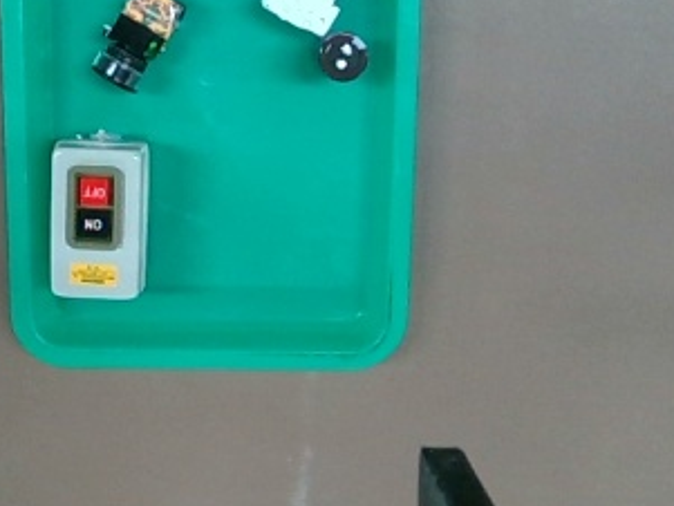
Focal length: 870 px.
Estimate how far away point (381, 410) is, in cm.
61.3
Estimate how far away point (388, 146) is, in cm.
56.3
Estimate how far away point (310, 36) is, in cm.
57.1
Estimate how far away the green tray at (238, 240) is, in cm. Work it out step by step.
Real span ≈ 26.4 cm
Edge pixels: (3, 110), (417, 114)
Span in pixels = √((417 - 3)² + (114 - 110)²) = 414 px
Depth = focal length · real span / span in pixels = 870 · 26.4 / 414 = 55.5 cm
